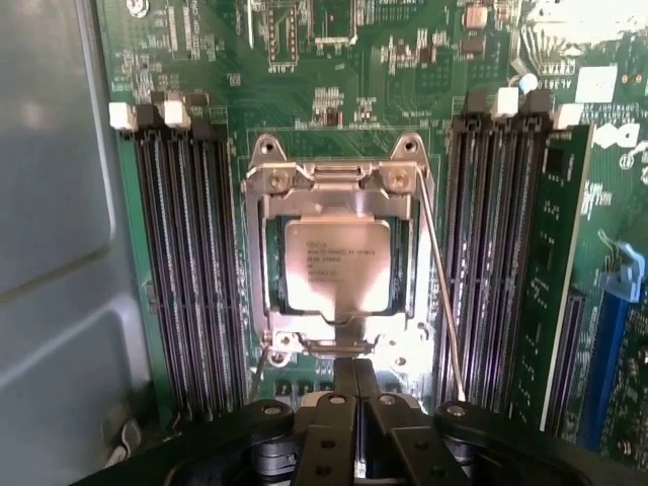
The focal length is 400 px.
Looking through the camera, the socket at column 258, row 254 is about seventeen centimetres away.
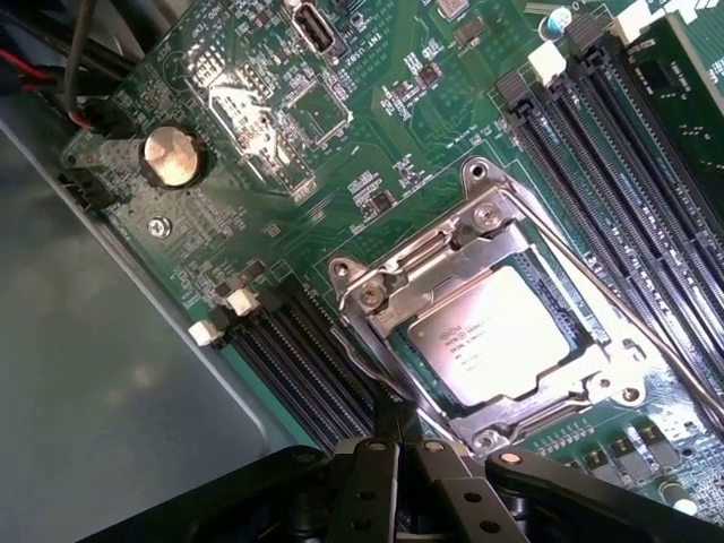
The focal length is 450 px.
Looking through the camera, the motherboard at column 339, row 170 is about fifteen centimetres away.
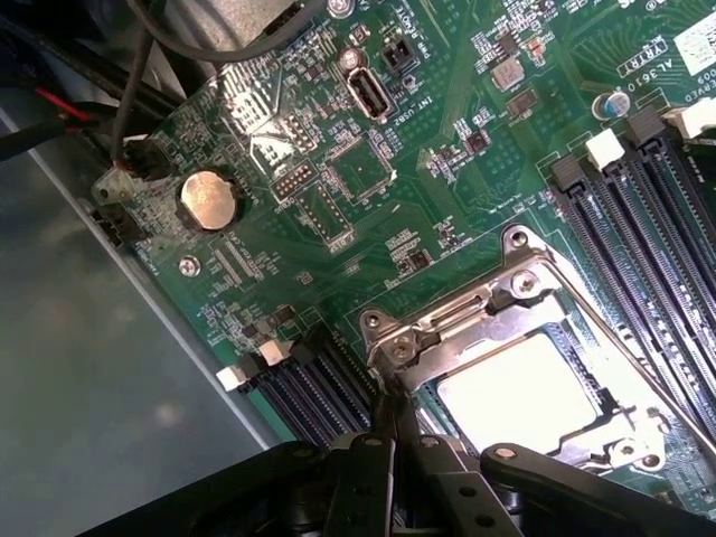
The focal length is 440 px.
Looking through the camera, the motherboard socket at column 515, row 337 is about fourteen centimetres away.
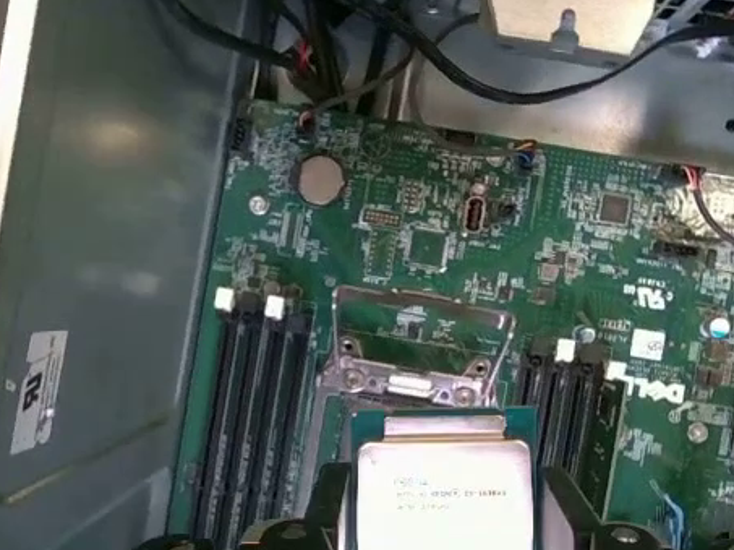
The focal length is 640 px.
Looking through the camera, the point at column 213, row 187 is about twenty-seven centimetres away.
